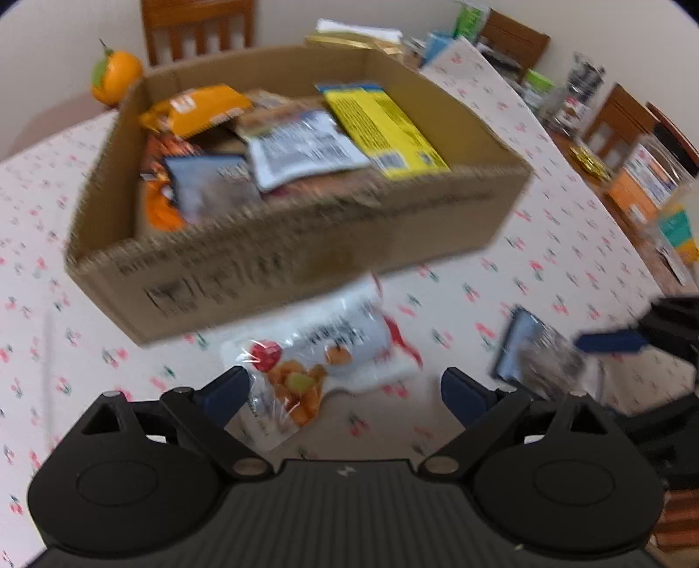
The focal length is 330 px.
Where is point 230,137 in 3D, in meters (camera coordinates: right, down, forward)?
(-0.098, -0.133, 0.242)

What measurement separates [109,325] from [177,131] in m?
0.139

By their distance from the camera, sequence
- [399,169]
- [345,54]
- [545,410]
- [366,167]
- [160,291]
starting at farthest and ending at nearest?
[345,54] > [399,169] > [366,167] > [160,291] > [545,410]

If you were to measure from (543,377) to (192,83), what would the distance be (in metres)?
0.376

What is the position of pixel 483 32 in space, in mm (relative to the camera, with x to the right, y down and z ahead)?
(606, -1152, 981)

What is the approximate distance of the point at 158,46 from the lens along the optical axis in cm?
68.0

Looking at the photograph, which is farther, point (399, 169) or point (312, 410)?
point (399, 169)

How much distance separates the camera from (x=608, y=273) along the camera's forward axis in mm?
241

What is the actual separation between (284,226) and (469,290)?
13.5 cm

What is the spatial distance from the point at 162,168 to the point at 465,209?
177 mm

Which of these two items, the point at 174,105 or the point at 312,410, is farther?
the point at 174,105

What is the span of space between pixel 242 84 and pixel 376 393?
304 millimetres

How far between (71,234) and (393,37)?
45.9 cm

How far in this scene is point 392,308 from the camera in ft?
0.624

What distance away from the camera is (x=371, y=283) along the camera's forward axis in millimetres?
185

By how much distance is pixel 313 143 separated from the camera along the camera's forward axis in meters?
0.208

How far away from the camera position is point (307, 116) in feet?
0.793

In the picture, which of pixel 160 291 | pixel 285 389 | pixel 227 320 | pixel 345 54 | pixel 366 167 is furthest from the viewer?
pixel 345 54

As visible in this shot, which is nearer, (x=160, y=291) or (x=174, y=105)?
(x=160, y=291)

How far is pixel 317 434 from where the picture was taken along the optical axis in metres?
0.147

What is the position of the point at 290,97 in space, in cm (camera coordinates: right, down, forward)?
(-5.9, -20.9, 29.6)

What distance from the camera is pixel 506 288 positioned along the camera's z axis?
0.690ft

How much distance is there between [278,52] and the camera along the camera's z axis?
249mm
